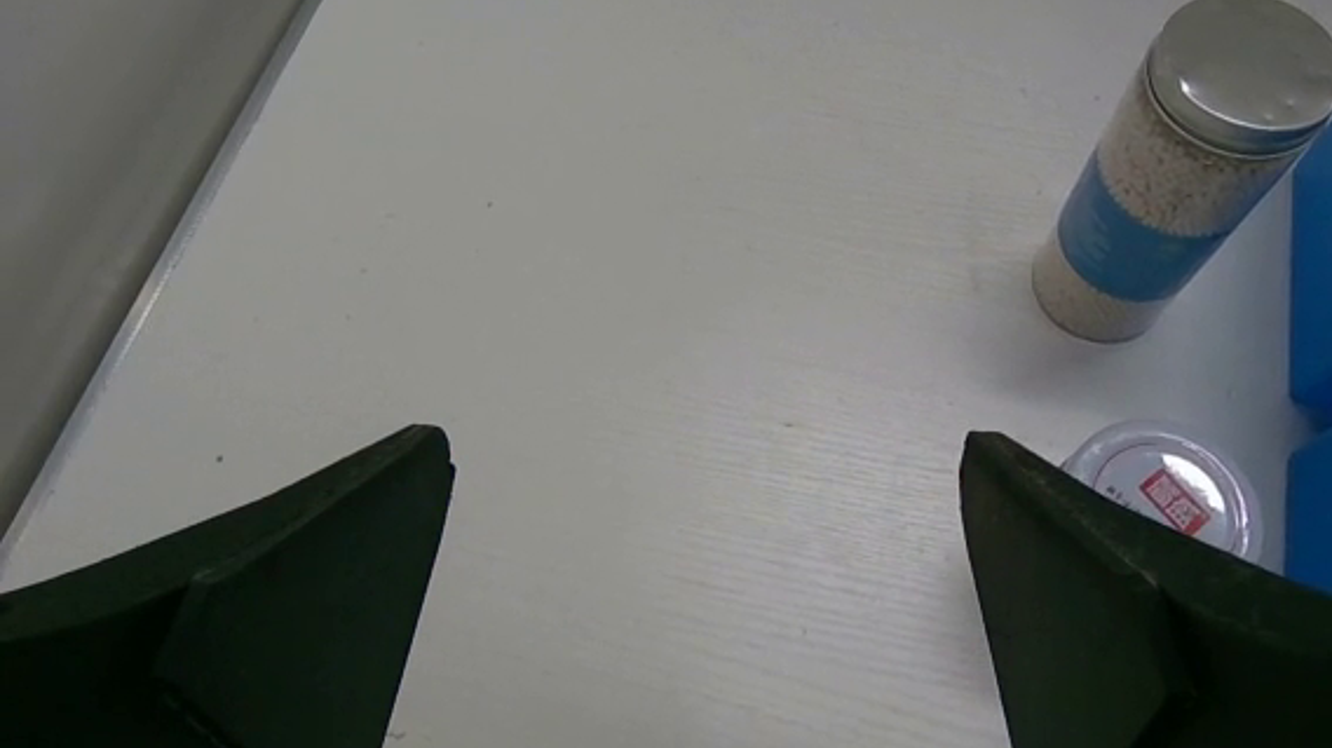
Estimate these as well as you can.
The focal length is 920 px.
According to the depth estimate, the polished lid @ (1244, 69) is 11.2 in from the camera.
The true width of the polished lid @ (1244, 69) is 2.2 in.
